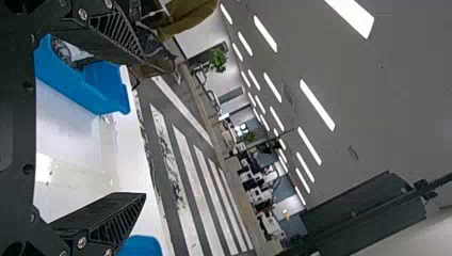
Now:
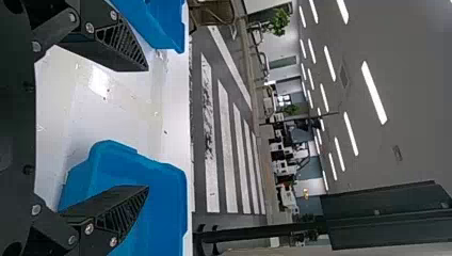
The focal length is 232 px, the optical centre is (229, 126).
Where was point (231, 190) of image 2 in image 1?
[213, 234]
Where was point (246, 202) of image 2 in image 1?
[231, 241]
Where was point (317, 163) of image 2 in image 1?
[288, 181]
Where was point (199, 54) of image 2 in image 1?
[148, 105]
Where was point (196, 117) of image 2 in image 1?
[158, 169]
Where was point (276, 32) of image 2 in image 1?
[218, 70]
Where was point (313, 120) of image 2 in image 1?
[273, 141]
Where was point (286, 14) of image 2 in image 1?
[222, 52]
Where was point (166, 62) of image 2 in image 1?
[114, 125]
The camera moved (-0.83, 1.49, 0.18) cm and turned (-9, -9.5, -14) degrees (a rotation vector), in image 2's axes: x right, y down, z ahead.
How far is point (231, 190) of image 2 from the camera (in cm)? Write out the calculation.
Match in image 1: (213, 234)
Lens distortion: small
Corrected for the turn = (213, 234) rotated by (9, 9.5, 14) degrees = (231, 190)
Disparity in x = 231 − 231 = 0 px, too small to triangulate
Depth by eye ≈ 366.5 cm
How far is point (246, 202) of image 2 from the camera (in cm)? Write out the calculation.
Match in image 1: (231, 241)
Lens distortion: small
Corrected for the turn = (231, 241) rotated by (9, 9.5, 14) degrees = (246, 201)
Disparity in y = 201 − 202 = -1 px, too small to triangulate
Depth by eye ≈ 444.9 cm
